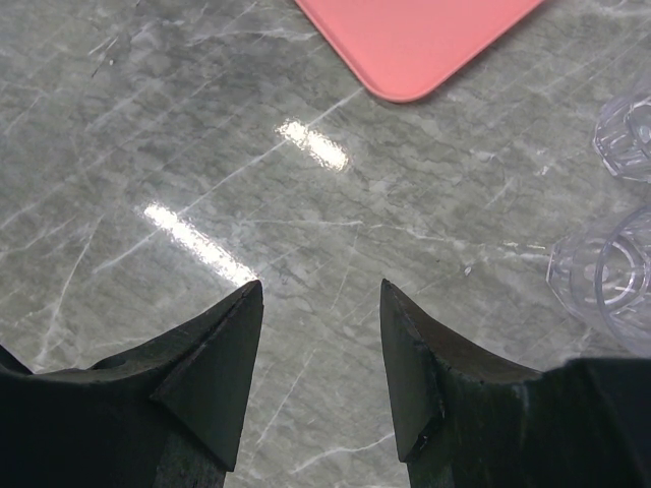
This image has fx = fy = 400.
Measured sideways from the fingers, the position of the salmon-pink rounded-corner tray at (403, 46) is 0.054 m right.
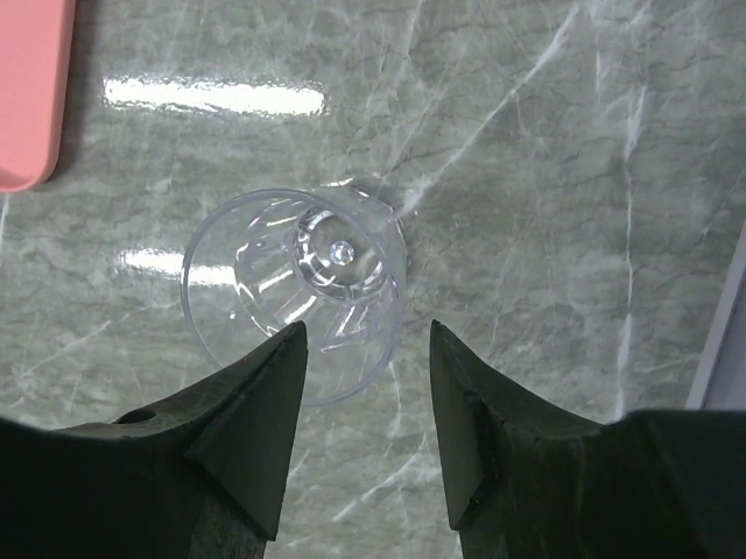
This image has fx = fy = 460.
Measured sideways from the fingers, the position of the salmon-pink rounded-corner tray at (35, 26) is 0.176 m left.
